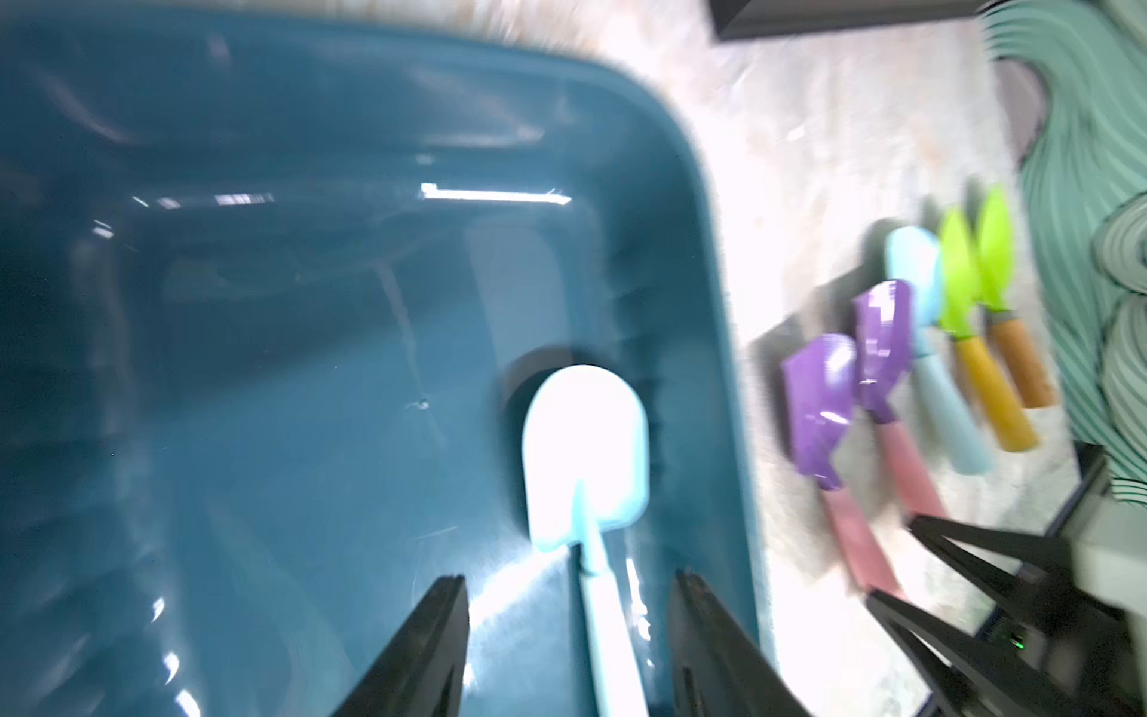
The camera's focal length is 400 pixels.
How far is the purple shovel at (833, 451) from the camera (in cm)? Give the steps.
True span ~ 17.5 cm
Edge pixels: (812, 341), (859, 586)
Apparent span = sqrt((859 - 812)**2 + (586 - 341)**2) = 249 px
Depth = focal length * true span / apparent span = 400 * 17.5 / 249 = 28.1 cm
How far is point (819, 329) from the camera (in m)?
0.285
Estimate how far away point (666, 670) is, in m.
0.224
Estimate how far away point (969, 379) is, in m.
0.355
